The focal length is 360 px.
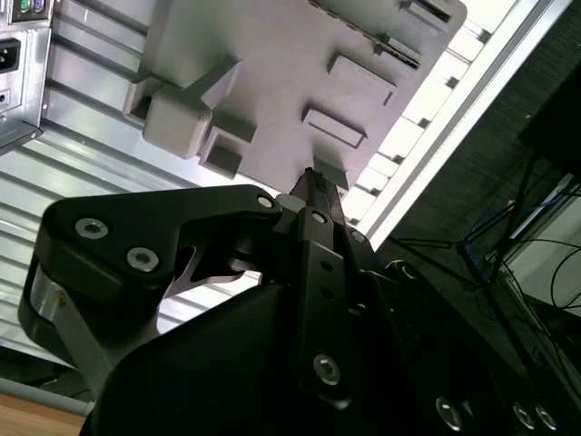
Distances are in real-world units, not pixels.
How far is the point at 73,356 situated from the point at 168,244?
0.030 m

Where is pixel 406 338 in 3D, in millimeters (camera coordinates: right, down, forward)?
(26, 27, 80)

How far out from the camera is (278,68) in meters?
0.295

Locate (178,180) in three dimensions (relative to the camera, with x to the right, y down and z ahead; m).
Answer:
(-0.112, -0.036, 0.362)

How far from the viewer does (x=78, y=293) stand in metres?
0.073

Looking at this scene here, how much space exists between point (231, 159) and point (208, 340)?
0.272 metres

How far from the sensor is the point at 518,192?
115.6 cm

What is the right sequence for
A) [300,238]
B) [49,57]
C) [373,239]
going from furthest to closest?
[373,239], [49,57], [300,238]

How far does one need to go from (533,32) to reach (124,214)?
1.098ft

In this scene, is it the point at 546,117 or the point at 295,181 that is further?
the point at 546,117

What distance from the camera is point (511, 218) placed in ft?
3.682

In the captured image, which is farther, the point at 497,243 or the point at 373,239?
the point at 497,243

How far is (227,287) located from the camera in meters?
0.433

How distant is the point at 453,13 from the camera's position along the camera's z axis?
0.252m

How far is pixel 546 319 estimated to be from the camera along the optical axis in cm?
141.9

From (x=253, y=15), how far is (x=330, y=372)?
0.281m

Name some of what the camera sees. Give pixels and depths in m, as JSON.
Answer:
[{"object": "holder", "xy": [273, 54], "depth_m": 0.290}]

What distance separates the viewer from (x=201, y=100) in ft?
0.642
